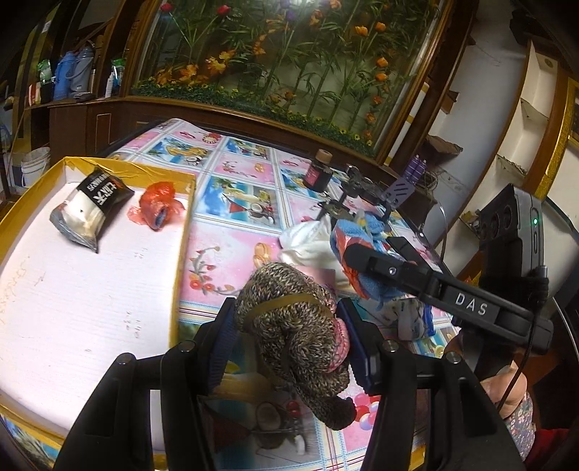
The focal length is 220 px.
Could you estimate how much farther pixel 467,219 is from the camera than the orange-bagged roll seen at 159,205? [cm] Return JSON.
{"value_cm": 85.8}
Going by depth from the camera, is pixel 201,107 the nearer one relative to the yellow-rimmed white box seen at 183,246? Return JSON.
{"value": false}
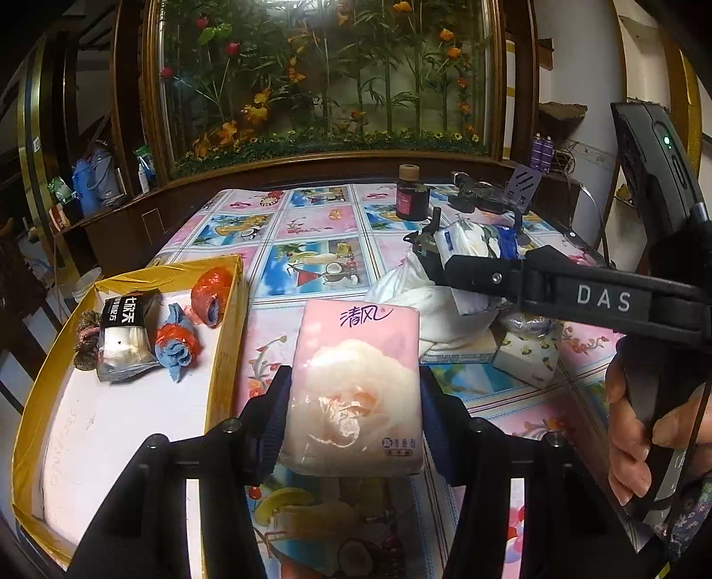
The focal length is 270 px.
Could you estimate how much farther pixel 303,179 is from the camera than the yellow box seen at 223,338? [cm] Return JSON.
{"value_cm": 104.3}
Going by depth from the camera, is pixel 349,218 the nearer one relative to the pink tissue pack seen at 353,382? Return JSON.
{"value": false}
